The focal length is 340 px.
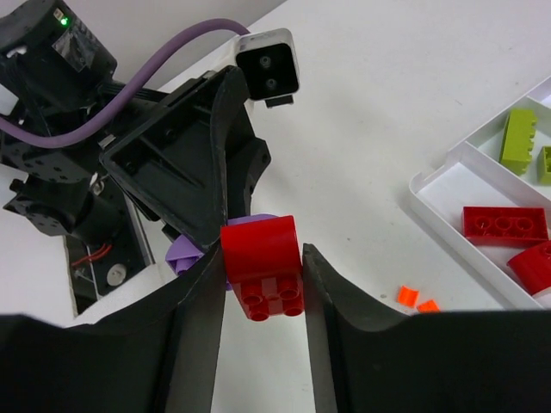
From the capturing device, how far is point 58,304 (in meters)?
0.46

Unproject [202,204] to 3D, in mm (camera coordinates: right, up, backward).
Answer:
(-38, 2, -173)

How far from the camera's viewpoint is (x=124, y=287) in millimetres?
436

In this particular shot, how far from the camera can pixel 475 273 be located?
1.023ft

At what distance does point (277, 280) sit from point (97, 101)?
0.20 metres

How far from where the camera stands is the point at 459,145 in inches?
13.48

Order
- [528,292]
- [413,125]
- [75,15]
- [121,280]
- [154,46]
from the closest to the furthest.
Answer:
[75,15] < [528,292] < [413,125] < [121,280] < [154,46]

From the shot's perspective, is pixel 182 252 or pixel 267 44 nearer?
pixel 182 252

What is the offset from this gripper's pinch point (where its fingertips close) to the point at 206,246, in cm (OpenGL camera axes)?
(-2.8, 0.2, -1.0)

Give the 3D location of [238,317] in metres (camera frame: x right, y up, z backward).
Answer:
(-0.042, -0.119, -0.370)

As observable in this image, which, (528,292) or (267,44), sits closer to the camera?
(267,44)

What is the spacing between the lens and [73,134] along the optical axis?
8.64 inches

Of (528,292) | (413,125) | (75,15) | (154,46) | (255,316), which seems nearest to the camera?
(255,316)

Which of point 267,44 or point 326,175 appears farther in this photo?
point 326,175

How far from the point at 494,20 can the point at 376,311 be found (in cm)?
53.0

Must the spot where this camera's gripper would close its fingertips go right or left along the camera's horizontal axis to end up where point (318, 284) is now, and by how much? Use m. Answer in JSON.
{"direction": "right", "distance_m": 0.018}

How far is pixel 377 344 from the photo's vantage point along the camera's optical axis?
0.04 metres

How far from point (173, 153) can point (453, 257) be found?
0.902 ft

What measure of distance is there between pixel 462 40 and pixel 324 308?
49.8cm

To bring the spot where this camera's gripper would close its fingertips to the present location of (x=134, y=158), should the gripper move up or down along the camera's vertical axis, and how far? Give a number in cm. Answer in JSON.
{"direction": "up", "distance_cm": 4.8}

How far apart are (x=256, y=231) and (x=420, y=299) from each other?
24.0 centimetres

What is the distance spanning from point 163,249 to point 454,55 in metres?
0.46

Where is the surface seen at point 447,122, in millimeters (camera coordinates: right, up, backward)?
(200, 102, -397)

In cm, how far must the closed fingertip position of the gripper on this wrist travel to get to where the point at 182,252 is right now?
4.5

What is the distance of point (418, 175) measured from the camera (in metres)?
0.34

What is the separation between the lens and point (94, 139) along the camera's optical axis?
0.28 metres

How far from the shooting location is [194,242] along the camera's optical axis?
0.536ft
